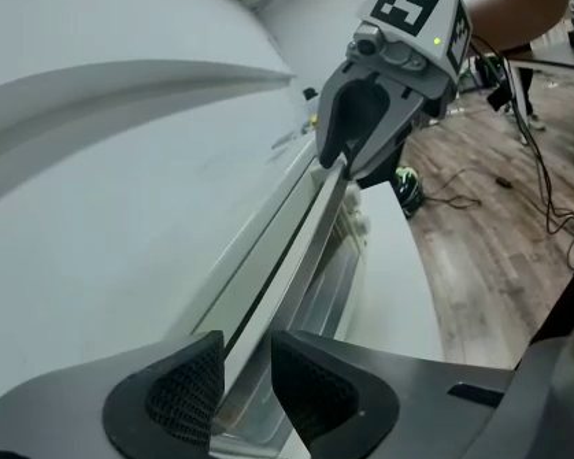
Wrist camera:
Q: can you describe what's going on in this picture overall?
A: two grey grippers are near a white appliance with knobs and a long metallic strip, which sits on a white surface. one gripper is at the bottom edge of the view and the other reaches in from the top. behind them there's a wood-look floor with dark cables lying across it.
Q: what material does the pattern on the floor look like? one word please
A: wood
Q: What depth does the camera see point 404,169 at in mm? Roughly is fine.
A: Roughly 1663 millimeters.
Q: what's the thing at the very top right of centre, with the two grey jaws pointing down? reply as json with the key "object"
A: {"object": "gripper"}
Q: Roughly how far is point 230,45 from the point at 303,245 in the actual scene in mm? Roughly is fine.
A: Just about 1657 millimeters.
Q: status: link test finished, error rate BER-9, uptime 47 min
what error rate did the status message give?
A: BER-9
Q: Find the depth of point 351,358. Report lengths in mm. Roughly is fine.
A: Close to 70 millimeters.
